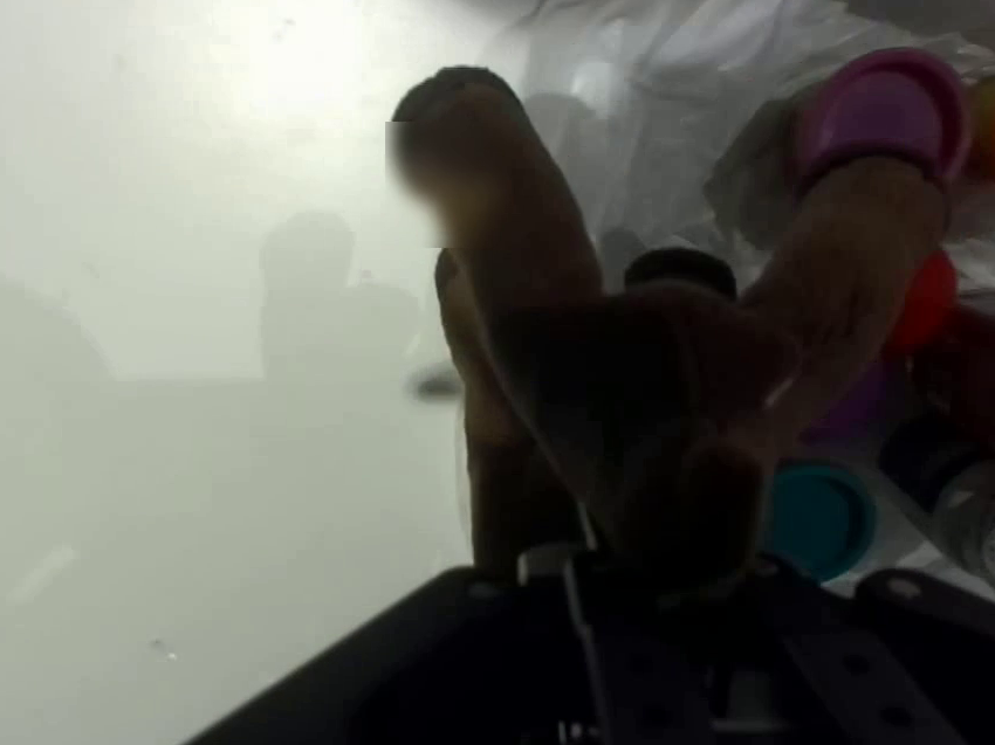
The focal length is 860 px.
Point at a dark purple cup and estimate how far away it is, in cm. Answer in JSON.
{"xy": [887, 109], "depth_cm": 26.3}
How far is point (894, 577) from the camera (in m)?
0.125
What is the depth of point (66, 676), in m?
0.426
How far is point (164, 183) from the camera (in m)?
0.333
